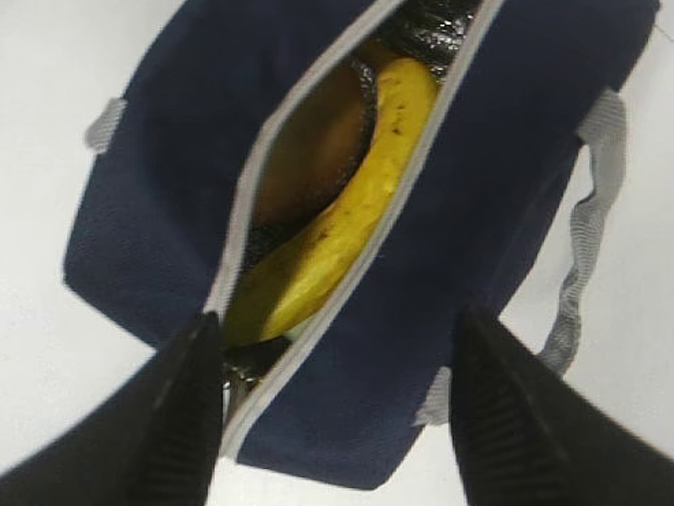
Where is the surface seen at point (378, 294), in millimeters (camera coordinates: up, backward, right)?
(-13, -206, 13)

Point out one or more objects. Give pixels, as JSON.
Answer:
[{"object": "banana", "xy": [345, 208]}, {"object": "brown bread", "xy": [311, 153]}]

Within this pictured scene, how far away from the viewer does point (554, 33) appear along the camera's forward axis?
7.82 inches

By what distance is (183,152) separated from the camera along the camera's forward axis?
22.6 centimetres

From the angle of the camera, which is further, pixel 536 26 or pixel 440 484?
pixel 440 484

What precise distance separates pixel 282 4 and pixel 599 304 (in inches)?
11.42

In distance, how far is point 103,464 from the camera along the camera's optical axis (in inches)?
2.96

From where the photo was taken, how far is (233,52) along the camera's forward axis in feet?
0.747

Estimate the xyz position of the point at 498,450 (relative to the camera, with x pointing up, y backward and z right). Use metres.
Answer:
(-0.027, -0.094, 0.022)

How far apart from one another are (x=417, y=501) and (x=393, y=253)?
26.0 cm

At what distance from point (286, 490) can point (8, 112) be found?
0.319 meters

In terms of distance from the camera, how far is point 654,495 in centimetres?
6.8

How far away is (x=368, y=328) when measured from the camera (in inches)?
8.11

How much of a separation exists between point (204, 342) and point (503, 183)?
0.129 metres

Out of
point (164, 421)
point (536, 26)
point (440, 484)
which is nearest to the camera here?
point (164, 421)

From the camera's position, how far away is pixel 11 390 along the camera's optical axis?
0.446 metres

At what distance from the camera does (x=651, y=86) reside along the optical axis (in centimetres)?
43.4

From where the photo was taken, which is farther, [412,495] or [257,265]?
[412,495]
